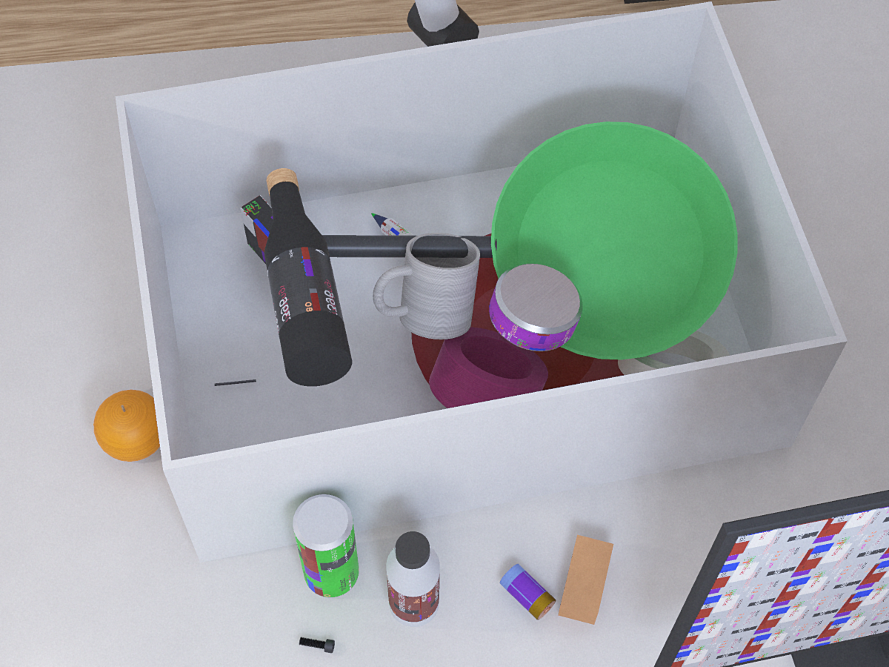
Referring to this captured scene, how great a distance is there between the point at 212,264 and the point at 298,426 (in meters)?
0.218

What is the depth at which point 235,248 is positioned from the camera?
5.082ft

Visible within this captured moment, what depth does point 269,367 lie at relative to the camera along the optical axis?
1478 millimetres

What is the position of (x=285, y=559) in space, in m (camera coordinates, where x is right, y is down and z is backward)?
(-0.154, 0.219, -1.379)

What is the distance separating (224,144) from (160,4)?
3.918 ft

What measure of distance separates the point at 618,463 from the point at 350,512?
0.926ft

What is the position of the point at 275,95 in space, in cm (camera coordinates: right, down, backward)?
(-16.7, -23.5, -141.4)

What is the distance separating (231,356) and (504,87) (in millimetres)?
398

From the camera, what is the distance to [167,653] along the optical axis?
4.375ft

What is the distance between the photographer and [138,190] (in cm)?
135.1

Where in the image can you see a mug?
[433,292]

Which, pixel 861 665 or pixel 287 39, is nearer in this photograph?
pixel 861 665

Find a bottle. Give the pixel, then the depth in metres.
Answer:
(413, 580), 1.250 metres

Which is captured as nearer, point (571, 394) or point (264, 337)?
point (571, 394)

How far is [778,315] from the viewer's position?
1.392 meters

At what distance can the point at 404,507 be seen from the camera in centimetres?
136.6

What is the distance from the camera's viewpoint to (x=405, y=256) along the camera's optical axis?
137.0cm

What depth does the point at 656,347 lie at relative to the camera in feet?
4.506

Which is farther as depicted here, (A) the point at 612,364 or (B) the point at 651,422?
(A) the point at 612,364
